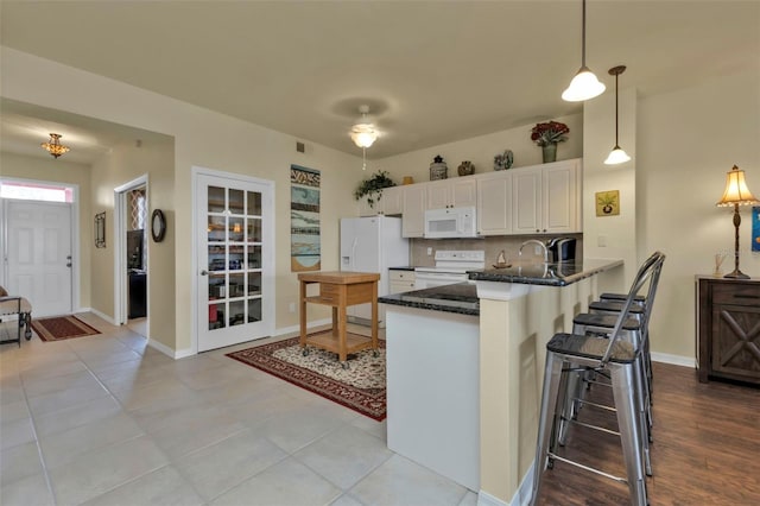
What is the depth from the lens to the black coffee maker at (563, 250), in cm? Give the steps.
Edge pixels: (546, 243), (576, 243)
True span across the line of sight ≈ 27.3 cm
Apparent span = 576 - 546 = 30 px
Focal length ≈ 350 px
Depth = focal length × true span / apparent span = 350 × 27.3 / 30 = 318.5 cm
